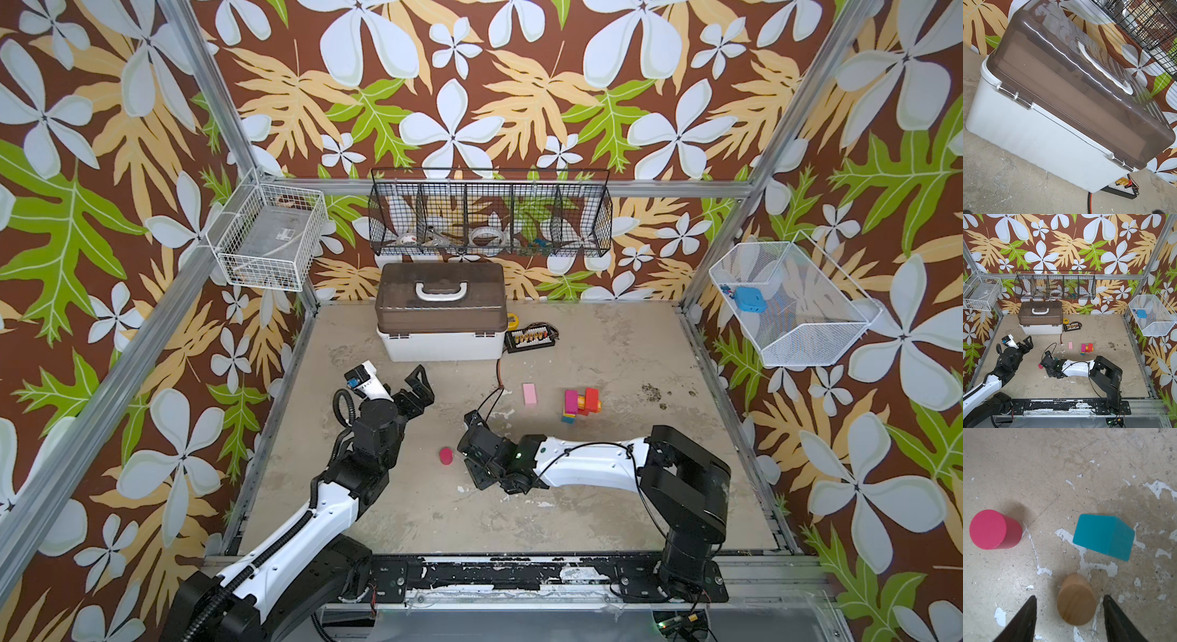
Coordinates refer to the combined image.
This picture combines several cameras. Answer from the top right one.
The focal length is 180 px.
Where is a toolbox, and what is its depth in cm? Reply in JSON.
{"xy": [1056, 132], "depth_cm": 29.8}
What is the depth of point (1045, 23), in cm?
23.9
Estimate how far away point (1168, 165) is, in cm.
72.2
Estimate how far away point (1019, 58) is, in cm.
23.7
